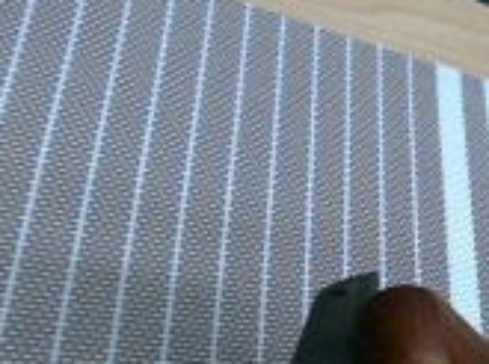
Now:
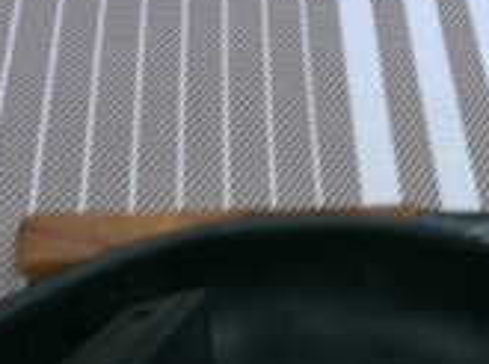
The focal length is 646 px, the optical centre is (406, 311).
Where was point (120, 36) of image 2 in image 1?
[248, 200]
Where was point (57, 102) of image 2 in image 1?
[186, 266]
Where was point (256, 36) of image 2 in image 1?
[374, 228]
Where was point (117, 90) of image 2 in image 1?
[244, 263]
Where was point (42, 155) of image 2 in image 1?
[170, 329]
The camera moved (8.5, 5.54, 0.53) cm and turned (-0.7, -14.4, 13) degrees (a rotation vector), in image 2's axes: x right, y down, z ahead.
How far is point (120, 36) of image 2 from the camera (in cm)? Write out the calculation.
Match in image 1: (248, 200)
Lens distortion: small
With the camera's turn undone = (248, 200) rotated by (0.7, 14.4, -13) degrees = (391, 215)
Shift in x = 391 - 120 = 271 px
Pixels from centre = 391 - 406 = -15 px
Depth = (focal length · move right - pixels from centre · move ahead) / shift = (646 · 8.5 - (-15) · 0.53) / 271 = (5491 - (-7.95)) / 271 = 5498.95 / 271 = 20.3 cm
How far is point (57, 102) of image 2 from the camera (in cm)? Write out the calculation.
Match in image 1: (186, 266)
Lens distortion: small
With the camera's turn undone = (186, 266) rotated by (0.7, 14.4, -13) degrees = (350, 291)
Shift in x = 350 - 57 = 293 px
Pixels from centre = 350 - 406 = -56 px
Depth = (focal length · move right - pixels from centre · move ahead) / shift = (646 · 8.5 - (-56) · 0.53) / 293 = (5491 - (-29.68)) / 293 = 5520.68 / 293 = 18.8 cm
